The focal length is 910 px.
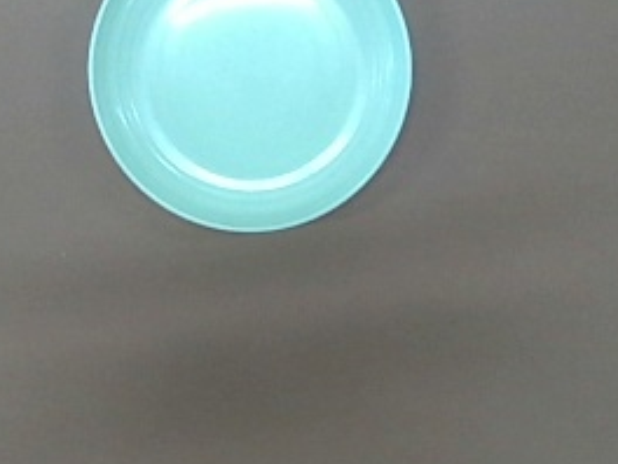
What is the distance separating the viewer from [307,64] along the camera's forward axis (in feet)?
1.846

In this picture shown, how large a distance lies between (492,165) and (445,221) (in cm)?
4.7

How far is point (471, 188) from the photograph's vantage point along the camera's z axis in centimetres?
59.2

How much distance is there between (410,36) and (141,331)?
0.852 feet

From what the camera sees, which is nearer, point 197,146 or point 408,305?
point 197,146

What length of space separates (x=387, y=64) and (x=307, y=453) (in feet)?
0.869

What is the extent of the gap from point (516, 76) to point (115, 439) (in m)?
0.356

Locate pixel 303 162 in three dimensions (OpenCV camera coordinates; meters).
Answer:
(-0.004, -0.044, 0.575)

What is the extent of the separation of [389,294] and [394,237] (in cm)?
3.8

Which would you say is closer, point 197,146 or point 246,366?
point 197,146

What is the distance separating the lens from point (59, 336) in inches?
23.64

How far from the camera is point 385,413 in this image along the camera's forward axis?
0.621 metres

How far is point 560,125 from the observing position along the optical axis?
586 millimetres

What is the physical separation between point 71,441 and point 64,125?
0.706 feet

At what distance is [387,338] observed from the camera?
0.610 meters

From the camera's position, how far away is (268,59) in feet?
1.841

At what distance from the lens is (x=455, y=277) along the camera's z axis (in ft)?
1.982

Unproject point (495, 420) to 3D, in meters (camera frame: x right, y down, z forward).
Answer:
(0.123, 0.124, 0.625)

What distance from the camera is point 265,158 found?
573 mm

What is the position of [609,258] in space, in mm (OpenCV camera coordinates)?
(194, 16, 606)
